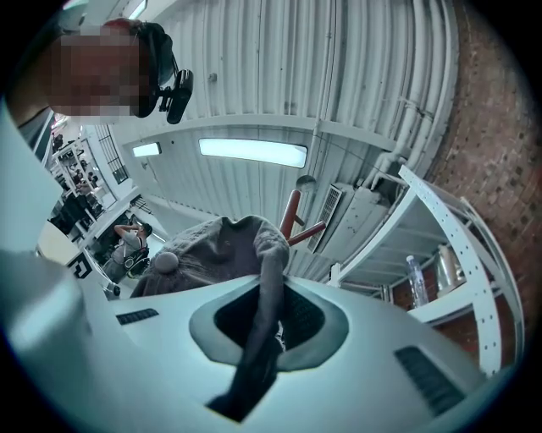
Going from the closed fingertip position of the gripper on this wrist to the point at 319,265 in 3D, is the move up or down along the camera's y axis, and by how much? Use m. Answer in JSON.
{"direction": "down", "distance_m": 1.115}

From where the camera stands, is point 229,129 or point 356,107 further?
point 229,129

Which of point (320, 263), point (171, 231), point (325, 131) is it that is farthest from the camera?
point (171, 231)

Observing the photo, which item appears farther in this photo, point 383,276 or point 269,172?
point 269,172

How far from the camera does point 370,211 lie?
1193 millimetres

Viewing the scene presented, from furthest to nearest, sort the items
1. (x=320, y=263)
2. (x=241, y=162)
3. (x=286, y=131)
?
(x=320, y=263), (x=241, y=162), (x=286, y=131)

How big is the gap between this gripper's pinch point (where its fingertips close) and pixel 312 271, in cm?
342.8

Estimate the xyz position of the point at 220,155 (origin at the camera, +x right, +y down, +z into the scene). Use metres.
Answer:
(-0.559, -0.657, 1.276)

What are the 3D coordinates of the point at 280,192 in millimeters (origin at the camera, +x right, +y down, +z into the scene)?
(133, -328, 1838)

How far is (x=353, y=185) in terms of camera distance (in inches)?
54.20

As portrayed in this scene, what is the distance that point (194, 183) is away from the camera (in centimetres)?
232.5

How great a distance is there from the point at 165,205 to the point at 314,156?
3.980 m

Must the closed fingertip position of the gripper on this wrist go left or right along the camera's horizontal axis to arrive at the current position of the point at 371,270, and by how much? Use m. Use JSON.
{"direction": "right", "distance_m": 0.752}

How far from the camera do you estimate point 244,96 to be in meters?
1.114

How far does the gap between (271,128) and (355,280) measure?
5.756 feet

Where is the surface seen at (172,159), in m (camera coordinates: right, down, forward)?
(-1.978, -1.109, 2.056)

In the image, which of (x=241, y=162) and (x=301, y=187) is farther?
(x=241, y=162)

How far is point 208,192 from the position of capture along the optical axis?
2.375m

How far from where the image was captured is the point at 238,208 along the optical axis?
2.390 meters

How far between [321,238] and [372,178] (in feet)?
3.439

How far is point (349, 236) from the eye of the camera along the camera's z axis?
1524mm

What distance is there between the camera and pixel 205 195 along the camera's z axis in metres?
2.483

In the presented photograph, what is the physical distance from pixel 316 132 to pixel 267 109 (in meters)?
0.626

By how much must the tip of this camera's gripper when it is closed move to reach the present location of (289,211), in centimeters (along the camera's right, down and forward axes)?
(5.4, -6.1, 23.1)

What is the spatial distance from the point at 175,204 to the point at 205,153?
8.601ft

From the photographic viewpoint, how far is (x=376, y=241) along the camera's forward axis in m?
0.579

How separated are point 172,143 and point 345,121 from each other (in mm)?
2704
